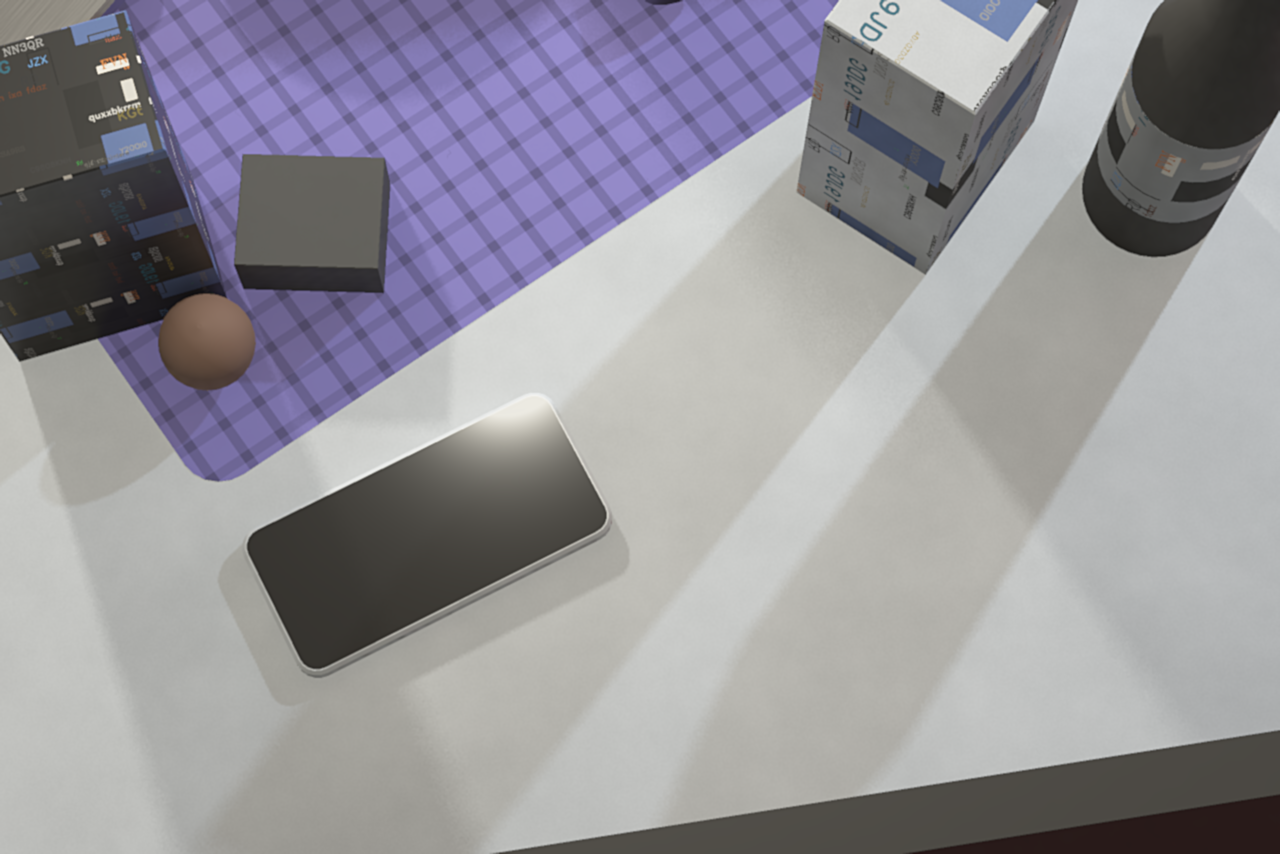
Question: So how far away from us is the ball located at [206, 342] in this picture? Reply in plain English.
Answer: The depth at the ball located at [206, 342] is 106.4 cm.

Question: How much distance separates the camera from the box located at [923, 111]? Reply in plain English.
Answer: The camera sees the box located at [923, 111] at a depth of 98.3 cm.

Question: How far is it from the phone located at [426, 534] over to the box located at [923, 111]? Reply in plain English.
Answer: The Euclidean distance from the phone located at [426, 534] to the box located at [923, 111] measures 26.8 cm.

